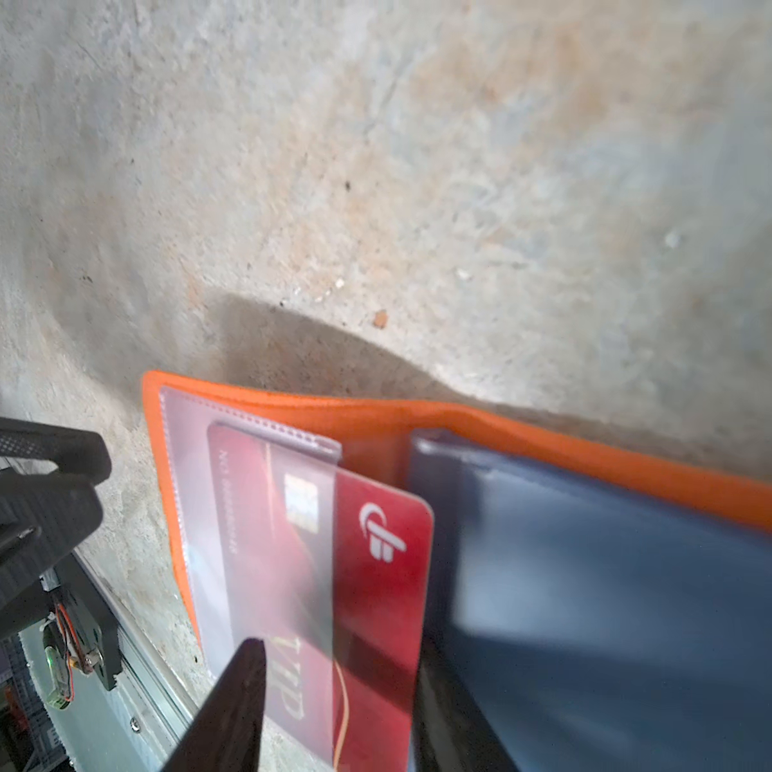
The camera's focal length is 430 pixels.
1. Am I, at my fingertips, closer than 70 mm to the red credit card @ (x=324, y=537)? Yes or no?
Yes.
